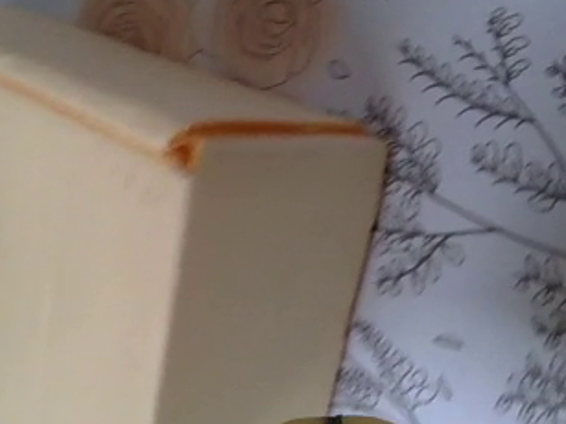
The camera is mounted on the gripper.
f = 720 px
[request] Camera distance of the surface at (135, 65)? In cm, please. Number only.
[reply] 13.6
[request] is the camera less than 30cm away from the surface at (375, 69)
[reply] yep
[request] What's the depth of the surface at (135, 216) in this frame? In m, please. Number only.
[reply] 0.102
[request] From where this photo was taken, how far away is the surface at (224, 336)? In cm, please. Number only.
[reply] 10.8
